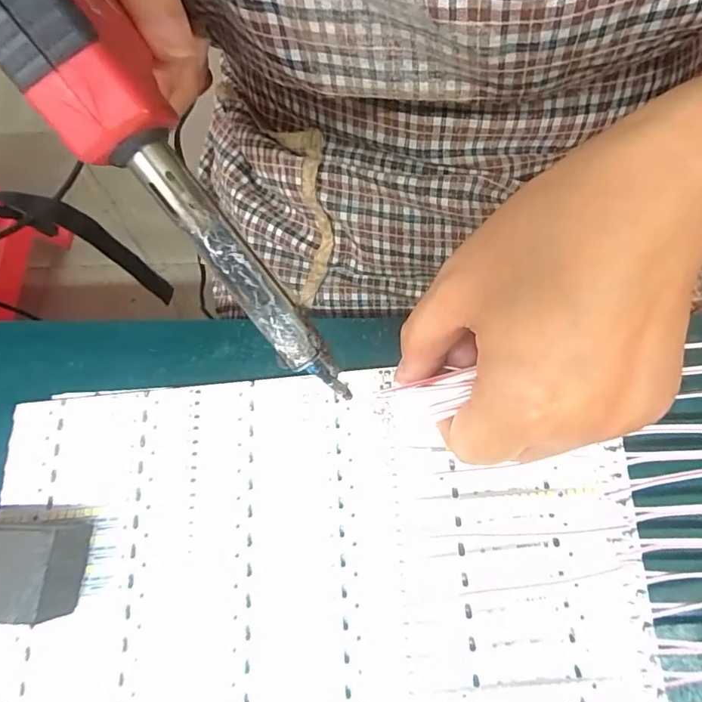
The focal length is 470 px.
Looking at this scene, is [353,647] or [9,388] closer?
[353,647]

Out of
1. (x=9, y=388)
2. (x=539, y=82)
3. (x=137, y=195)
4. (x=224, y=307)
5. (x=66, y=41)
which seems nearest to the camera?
(x=66, y=41)

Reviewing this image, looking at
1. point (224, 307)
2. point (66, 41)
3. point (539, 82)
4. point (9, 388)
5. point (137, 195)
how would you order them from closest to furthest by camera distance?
point (66, 41) < point (539, 82) < point (9, 388) < point (224, 307) < point (137, 195)

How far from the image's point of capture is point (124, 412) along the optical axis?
22.8cm

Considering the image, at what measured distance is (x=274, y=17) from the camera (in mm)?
180

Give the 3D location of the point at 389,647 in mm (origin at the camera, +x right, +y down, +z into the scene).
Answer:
(17, 112, 186)

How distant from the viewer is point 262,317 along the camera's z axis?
0.539 ft

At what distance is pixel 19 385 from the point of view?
251 mm

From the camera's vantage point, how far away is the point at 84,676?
0.203 metres

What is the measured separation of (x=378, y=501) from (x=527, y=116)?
0.193m

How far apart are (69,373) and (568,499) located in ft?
0.776

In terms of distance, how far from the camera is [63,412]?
234 mm

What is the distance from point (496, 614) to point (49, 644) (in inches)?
6.86

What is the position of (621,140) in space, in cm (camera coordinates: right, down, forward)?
(8.0, -6.2, 12.5)

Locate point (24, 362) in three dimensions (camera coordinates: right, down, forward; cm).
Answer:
(-15.5, 0.4, 25.4)

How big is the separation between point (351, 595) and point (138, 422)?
119mm

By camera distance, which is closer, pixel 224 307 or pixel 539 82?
pixel 539 82

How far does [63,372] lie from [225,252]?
13.9cm

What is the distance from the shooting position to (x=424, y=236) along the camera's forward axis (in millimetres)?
257

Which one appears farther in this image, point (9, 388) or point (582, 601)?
point (9, 388)

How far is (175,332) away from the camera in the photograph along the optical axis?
247 millimetres

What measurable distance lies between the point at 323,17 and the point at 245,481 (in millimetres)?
188

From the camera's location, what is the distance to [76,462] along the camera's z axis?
22.7cm
